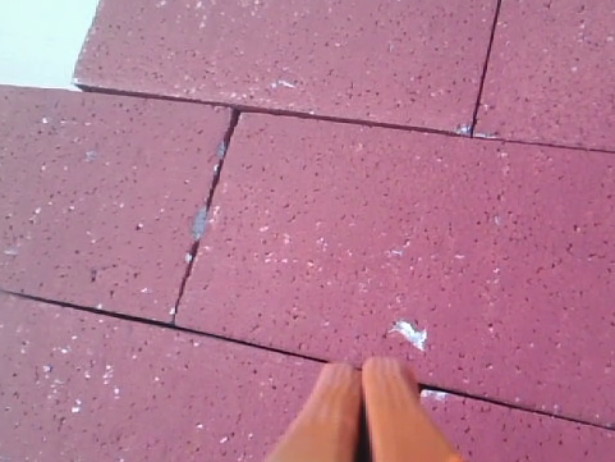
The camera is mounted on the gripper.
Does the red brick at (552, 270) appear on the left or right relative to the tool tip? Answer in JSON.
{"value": "right"}
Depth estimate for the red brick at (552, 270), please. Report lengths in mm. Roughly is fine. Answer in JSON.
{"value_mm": 277}
